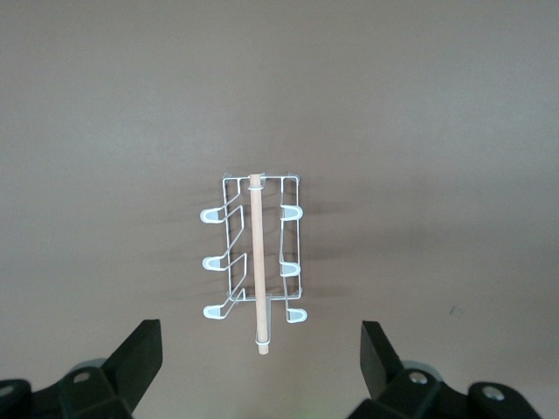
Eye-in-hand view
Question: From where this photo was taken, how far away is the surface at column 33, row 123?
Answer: Around 23.0 inches.

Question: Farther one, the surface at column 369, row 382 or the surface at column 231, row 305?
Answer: The surface at column 231, row 305 is further away.

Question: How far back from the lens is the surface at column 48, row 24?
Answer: 22.0 inches or so.

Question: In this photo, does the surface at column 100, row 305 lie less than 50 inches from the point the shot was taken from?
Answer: yep

